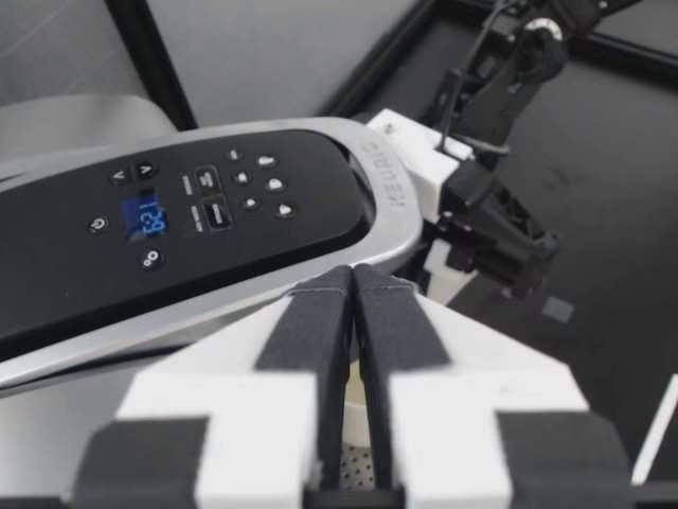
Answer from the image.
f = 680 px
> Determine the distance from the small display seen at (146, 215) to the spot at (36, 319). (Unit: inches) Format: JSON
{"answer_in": 2.4}
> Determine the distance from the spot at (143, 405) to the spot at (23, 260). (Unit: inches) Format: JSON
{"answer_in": 9.8}
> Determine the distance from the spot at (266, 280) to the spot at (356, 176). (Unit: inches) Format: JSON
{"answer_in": 2.9}
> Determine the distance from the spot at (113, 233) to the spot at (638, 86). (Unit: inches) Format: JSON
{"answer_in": 23.1}
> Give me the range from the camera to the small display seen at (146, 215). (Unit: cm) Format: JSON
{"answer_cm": 29.3}
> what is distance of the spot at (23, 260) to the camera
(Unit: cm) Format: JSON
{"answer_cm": 28.1}
